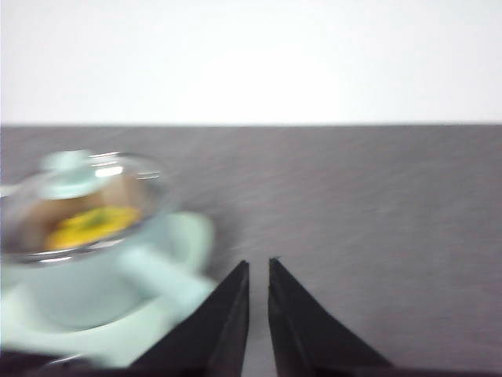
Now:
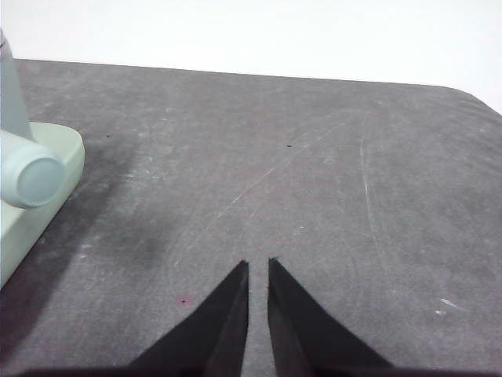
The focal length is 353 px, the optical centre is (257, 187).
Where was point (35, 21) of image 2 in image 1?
[151, 96]
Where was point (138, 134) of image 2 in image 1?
[240, 203]
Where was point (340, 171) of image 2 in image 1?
[417, 239]
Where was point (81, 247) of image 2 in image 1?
hidden
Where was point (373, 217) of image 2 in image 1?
[449, 291]
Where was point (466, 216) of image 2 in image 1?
out of view
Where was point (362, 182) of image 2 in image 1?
[439, 252]
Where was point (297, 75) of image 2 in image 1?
[375, 123]
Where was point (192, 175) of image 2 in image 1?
[287, 245]
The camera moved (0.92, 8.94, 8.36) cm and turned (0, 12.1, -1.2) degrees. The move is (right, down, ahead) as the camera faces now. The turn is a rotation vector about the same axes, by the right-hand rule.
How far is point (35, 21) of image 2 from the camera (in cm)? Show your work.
Match in image 1: (151, 96)
Lens distortion: small
Corrected for the turn = (151, 96) rotated by (0, -12.1, 1.2) degrees = (65, 84)
Shift in y = 84 − 21 = 63 px
Pixels from centre = 84 − 187 = -103 px
Depth = (focal length × move down − pixels from centre × move ahead) / shift = (353 × 8.94 − (-103) × 8.36) / 63 = (3155.82 − (-861.08)) / 63 = 4016.9 / 63 = 63.8 cm
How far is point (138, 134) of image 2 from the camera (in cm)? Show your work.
Match in image 1: (240, 203)
Lens distortion: small
Corrected for the turn = (240, 203) rotated by (0, -12.1, 1.2) degrees = (163, 202)
Shift in y = 202 − 134 = 68 px
Pixels from centre = 202 − 187 = 15 px
Depth = (focal length × move down − pixels from centre × move ahead) / shift = (353 × 8.94 − 15 × 8.36) / 68 = (3155.82 − 125.4) / 68 = 3030.42 / 68 = 44.6 cm
